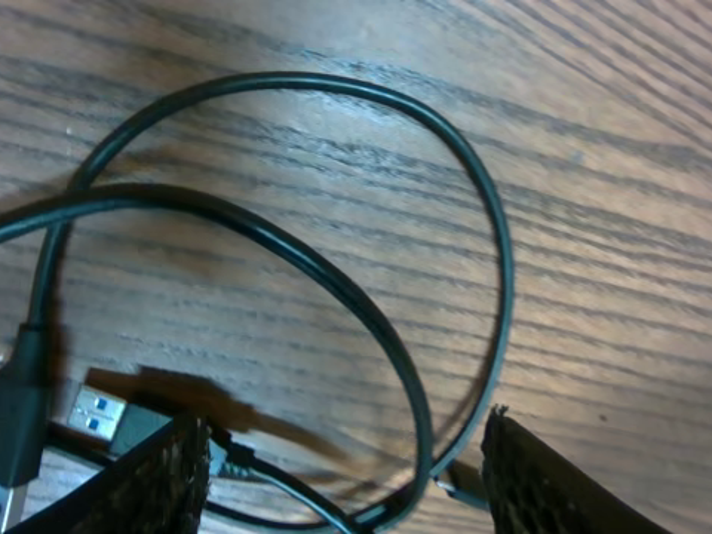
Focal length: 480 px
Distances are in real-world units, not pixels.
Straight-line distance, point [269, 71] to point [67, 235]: 6.2 cm.
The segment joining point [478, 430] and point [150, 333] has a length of 10.6 cm.
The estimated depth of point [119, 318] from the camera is 12.1 cm.
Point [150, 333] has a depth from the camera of 12.4 cm.
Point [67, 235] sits 11.4 cm from the camera.
